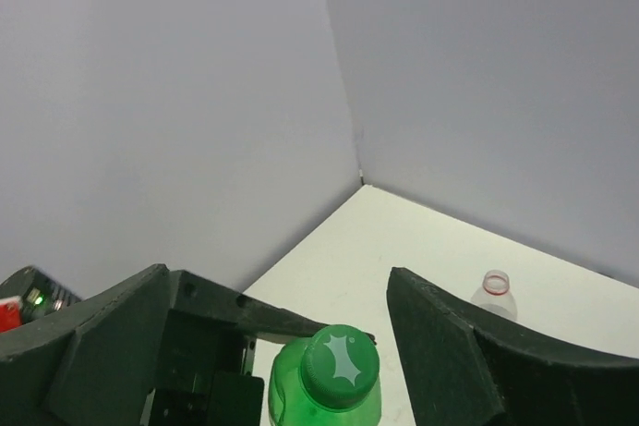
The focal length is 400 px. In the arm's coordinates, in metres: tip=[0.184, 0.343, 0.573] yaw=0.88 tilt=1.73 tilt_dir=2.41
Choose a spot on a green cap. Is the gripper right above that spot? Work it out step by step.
Green cap: at (341, 360)
Where the gripper would land: below the picture
Error right in the picture ≈ 0.016 m
Error up in the picture ≈ -0.019 m (measured in the arm's xy plane; from this camera angle, the point appears above the landing spot)
Picture right, in the arm's axes = (cos(yaw), sin(yaw)) = (cos(0.88), sin(0.88)) = (0.637, 0.771)
Picture up, in the arm's axes = (-sin(yaw), cos(yaw)) = (-0.771, 0.637)
Move = error right · picture right + error up · picture up = 0.016 · (0.637, 0.771) + (-0.019) · (-0.771, 0.637) = (0.025, 0.000) m
New position = tip + move = (0.184, 0.343) + (0.025, 0.000) = (0.209, 0.343) m
Distance to move = √(0.025² + 0.000²) = 0.025 m
Lined up (within 0.02 m)? 0.025 ≥ 0.02, so no
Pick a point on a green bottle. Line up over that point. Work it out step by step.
Green bottle: at (324, 383)
Where the gripper would land: below the picture
Error right in the picture ≈ 0.009 m
Error up in the picture ≈ -0.026 m (measured in the arm's xy plane; from this camera angle, the point appears above the landing spot)
Picture right, in the arm's axes = (cos(yaw), sin(yaw)) = (cos(0.88), sin(0.88)) = (0.637, 0.771)
Picture up, in the arm's axes = (-sin(yaw), cos(yaw)) = (-0.771, 0.637)
Move = error right · picture right + error up · picture up = 0.009 · (0.637, 0.771) + (-0.026) · (-0.771, 0.637) = (0.026, -0.010) m
New position = tip + move = (0.184, 0.343) + (0.026, -0.010) = (0.210, 0.333) m
Distance to move = √(0.026² + (-0.010)²) = 0.028 m
Lined up already (within 0.02 m)? 0.028 ≥ 0.02, so no
